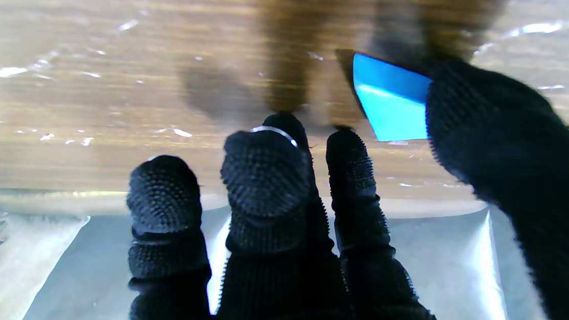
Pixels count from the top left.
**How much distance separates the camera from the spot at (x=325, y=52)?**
6.8 cm

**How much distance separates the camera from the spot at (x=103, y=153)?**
17.6 cm

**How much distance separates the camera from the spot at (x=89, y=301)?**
36.4 cm

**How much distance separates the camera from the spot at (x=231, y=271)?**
7.8 cm

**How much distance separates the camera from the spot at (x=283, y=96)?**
9.1 cm

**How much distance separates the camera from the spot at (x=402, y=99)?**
7.4 cm

